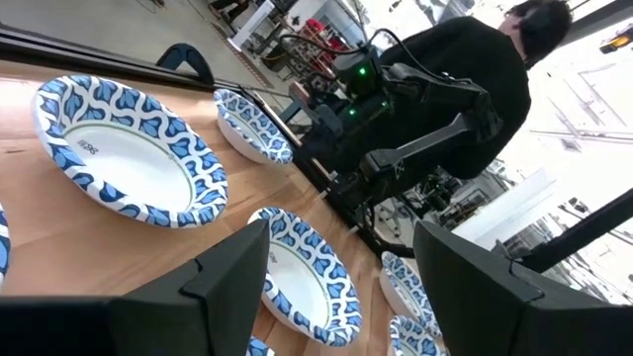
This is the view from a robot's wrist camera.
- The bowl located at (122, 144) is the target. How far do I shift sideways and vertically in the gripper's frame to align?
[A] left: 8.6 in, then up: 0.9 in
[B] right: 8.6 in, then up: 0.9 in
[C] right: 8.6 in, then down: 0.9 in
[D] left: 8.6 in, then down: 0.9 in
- [D]
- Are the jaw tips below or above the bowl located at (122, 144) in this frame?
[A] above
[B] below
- [B]
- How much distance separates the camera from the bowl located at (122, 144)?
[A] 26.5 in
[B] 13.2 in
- [B]
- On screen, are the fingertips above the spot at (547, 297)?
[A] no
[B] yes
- [B]
